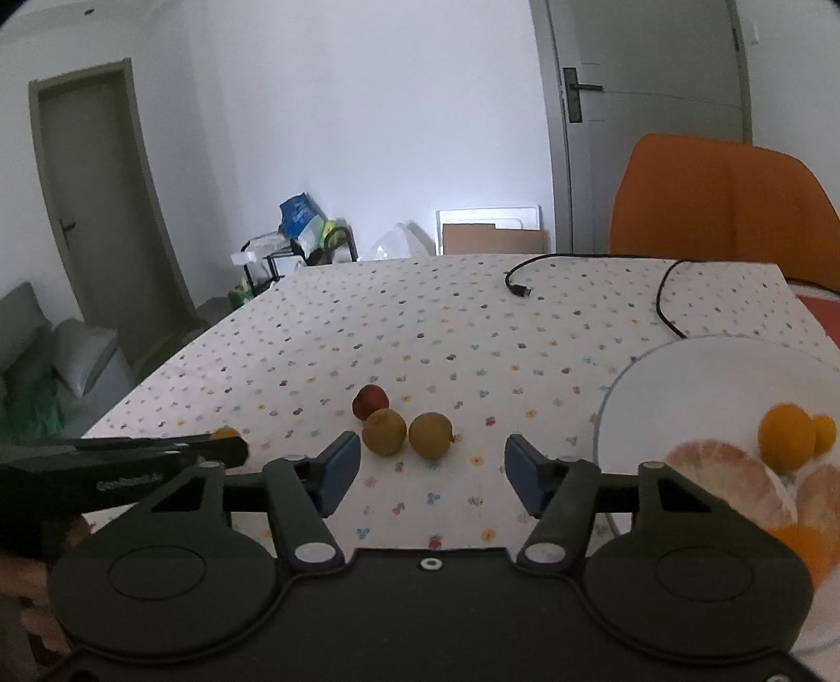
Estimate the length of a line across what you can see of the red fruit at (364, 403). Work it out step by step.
True size: about 2.5 cm
Opposite edges: (352, 411), (385, 392)
Apparent size = sqrt((385 - 352)^2 + (411 - 392)^2) = 38 px
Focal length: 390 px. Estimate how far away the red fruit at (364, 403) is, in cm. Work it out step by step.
Depth = focal length * true size / apparent size = 390 * 2.5 / 38 = 25.7 cm
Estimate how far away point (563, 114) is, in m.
1.28
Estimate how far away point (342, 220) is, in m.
1.88
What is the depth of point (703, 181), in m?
0.49
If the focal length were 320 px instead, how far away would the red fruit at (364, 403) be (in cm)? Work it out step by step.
Depth = focal length * true size / apparent size = 320 * 2.5 / 38 = 21.1 cm
